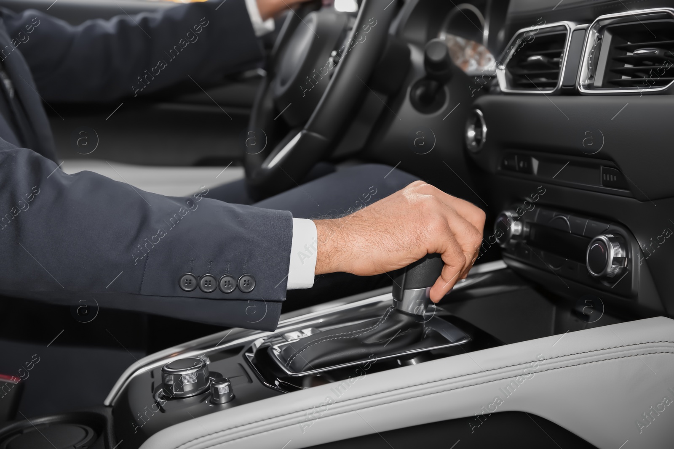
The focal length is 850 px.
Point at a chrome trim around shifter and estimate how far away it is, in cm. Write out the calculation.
Location: (284, 328)
Edge pixels: (106, 398), (502, 260)
Size in the image = √((502 - 106)² + (398 - 260)²) = 419 px
Actual size ≈ 49.7 cm
Distance from the camera = focal length · actual size / size in the image = 850 · 49.7 / 419 = 100.8 cm
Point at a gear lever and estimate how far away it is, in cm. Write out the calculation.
Location: (373, 330)
Edge pixels: (290, 371), (442, 266)
Size in the image = √((442 - 290)² + (371 - 266)²) = 185 px
Actual size ≈ 19.6 cm
Distance from the camera = focal length · actual size / size in the image = 850 · 19.6 / 185 = 90.1 cm
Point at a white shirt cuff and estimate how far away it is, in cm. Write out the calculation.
Location: (303, 254)
Edge pixels: (300, 287), (305, 218)
Size in the image = √((305 - 300)² + (287 - 218)²) = 69 px
Actual size ≈ 6.7 cm
Distance from the camera = focal length · actual size / size in the image = 850 · 6.7 / 69 = 82.5 cm
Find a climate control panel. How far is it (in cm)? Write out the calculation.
Location: (571, 248)
Edge pixels: (494, 223), (637, 269)
Size in the image = √((637 - 494)² + (269 - 223)²) = 150 px
Actual size ≈ 17.0 cm
Distance from the camera = focal length · actual size / size in the image = 850 · 17.0 / 150 = 96.3 cm
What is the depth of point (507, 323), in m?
1.083
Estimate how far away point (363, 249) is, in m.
0.826
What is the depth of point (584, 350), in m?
0.833
